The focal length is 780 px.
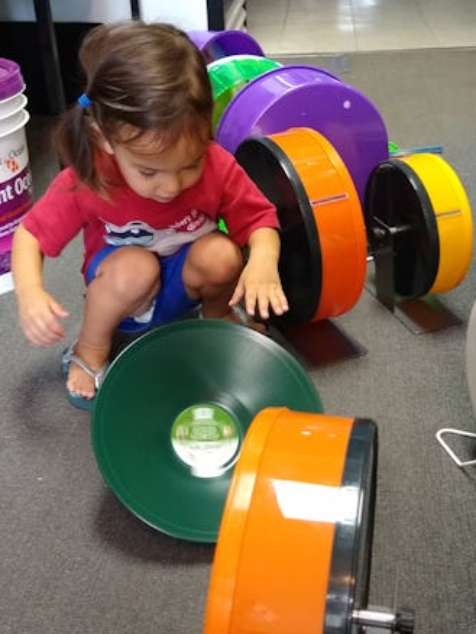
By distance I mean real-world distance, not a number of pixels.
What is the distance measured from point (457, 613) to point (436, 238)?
587 mm

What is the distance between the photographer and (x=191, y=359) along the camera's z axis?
98cm

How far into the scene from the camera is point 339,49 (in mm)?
3017

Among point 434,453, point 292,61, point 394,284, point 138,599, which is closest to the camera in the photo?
point 138,599

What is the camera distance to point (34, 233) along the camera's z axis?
1.04 meters

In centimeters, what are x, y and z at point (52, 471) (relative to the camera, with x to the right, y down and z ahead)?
(-24, 20, 104)

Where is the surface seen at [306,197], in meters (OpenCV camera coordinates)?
(0.10, -0.17, 1.11)

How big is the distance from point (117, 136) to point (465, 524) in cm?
60

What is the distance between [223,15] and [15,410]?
178 cm

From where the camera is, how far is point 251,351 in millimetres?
961

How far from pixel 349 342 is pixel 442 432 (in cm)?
26

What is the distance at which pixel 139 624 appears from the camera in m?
0.83

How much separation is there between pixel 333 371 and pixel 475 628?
0.48 m

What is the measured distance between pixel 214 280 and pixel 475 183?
0.91 metres

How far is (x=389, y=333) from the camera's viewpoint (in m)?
1.29

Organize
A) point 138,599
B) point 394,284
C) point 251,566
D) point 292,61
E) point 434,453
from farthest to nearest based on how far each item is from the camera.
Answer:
1. point 292,61
2. point 394,284
3. point 434,453
4. point 138,599
5. point 251,566

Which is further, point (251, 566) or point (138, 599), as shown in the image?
point (138, 599)

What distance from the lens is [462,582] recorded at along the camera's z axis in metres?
0.85

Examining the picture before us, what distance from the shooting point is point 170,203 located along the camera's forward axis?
3.52 feet

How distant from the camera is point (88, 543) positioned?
0.93 meters

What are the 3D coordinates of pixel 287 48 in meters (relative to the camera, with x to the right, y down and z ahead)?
(0.19, -1.05, 3.05)

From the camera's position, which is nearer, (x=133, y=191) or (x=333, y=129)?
(x=133, y=191)

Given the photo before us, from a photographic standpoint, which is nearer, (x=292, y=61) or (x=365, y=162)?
(x=365, y=162)
